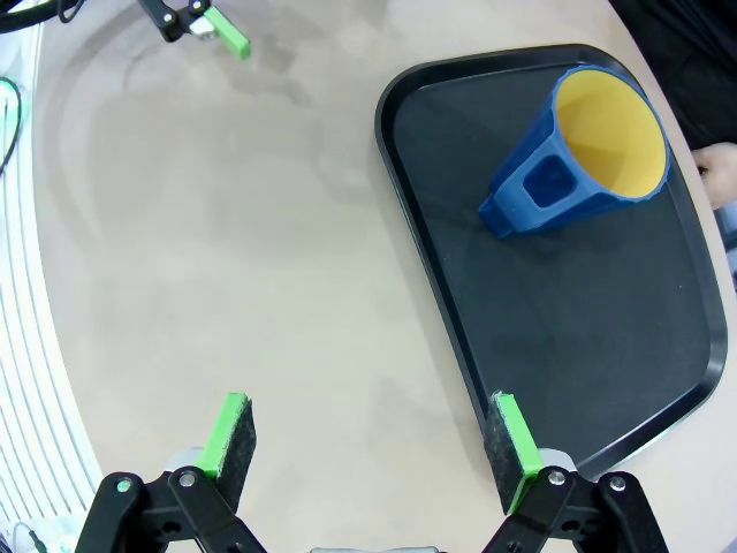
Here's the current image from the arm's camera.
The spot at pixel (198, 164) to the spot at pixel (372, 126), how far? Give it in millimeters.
A straight line from the spot at pixel (198, 164) to the spot at pixel (372, 126) would be 132 millimeters long.
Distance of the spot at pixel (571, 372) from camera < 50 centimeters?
Yes
